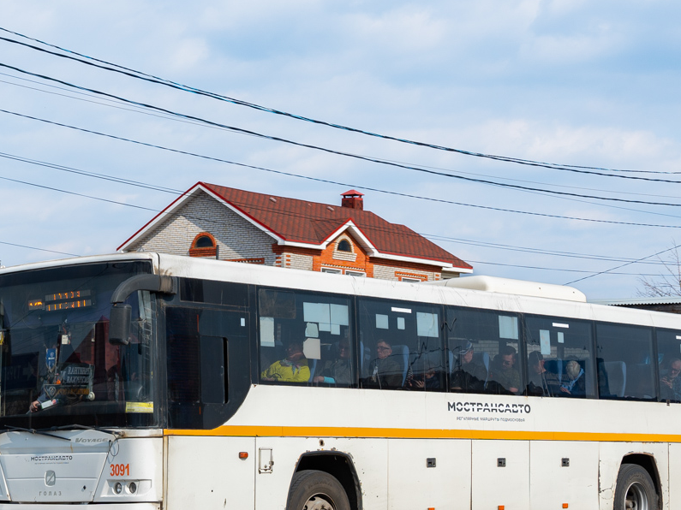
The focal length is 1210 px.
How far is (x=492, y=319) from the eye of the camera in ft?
48.9

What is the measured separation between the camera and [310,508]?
493 inches

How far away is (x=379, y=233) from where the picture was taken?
56.0 meters

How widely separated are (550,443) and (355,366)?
3558mm

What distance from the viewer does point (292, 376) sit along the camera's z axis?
1248 centimetres

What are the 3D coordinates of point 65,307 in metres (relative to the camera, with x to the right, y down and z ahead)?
(-2.70, 0.52, 11.89)

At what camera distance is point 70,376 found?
461 inches

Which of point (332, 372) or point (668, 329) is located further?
point (668, 329)

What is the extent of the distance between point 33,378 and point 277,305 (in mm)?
2548

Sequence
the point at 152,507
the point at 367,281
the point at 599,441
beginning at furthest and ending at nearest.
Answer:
the point at 599,441 > the point at 367,281 > the point at 152,507

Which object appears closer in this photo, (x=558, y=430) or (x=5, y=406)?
(x=5, y=406)

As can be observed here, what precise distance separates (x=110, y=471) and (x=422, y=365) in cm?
415

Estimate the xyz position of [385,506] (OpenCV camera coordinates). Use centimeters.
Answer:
(49, 276, 1323)

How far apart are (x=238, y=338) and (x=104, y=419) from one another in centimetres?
158

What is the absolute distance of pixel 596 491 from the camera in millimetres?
16026

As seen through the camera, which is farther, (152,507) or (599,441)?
(599,441)

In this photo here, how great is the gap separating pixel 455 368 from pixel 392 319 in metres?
1.18

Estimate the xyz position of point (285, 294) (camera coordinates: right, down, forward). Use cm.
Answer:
(-57, 42, 1264)

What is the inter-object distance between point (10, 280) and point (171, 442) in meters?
2.58

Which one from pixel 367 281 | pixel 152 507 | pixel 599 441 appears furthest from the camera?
pixel 599 441

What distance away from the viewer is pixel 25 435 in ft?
39.1

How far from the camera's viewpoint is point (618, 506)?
16.2 m

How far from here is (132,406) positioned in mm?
11258
